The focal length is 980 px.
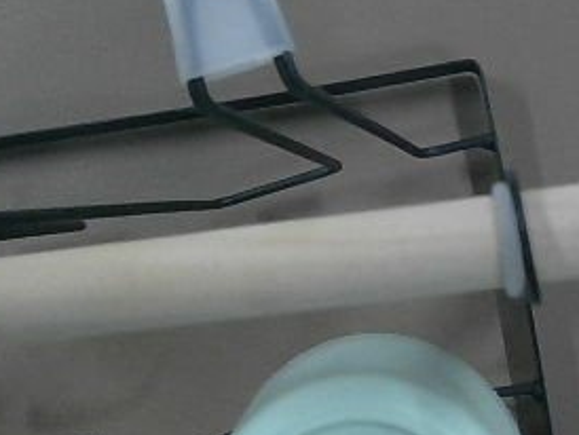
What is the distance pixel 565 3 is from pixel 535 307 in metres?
0.100

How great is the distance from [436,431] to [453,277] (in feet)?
0.110

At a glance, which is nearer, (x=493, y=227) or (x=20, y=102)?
(x=493, y=227)

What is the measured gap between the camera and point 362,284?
14.5 centimetres

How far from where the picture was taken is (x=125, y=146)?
34.1 centimetres

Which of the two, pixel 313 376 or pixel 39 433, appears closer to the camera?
pixel 313 376

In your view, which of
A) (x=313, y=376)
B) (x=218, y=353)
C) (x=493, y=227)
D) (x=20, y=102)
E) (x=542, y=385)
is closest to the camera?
(x=493, y=227)

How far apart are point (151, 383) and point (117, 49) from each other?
0.114m

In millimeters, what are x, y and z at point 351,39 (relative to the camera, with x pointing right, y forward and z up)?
(21, 328, 60)

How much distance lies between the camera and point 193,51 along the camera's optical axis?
175 millimetres

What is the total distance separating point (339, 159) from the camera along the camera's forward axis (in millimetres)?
325

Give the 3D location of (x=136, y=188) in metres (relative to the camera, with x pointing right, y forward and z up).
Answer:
(-0.052, 0.338, 0.010)

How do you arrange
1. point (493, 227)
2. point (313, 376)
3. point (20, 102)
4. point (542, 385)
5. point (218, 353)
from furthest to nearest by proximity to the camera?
point (20, 102), point (218, 353), point (542, 385), point (313, 376), point (493, 227)

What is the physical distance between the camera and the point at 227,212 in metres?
0.332

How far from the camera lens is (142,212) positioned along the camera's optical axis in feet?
1.103

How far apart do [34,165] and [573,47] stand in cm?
18.6

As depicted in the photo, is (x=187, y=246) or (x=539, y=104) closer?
(x=187, y=246)

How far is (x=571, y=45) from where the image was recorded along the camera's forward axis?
31.3cm

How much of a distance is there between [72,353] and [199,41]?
7.38 inches

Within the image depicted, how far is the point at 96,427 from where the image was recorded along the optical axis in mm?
332

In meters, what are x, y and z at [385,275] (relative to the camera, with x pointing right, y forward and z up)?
(0.014, 0.144, -0.009)

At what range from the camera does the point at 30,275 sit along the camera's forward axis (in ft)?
0.508

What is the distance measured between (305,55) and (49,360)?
13.3cm
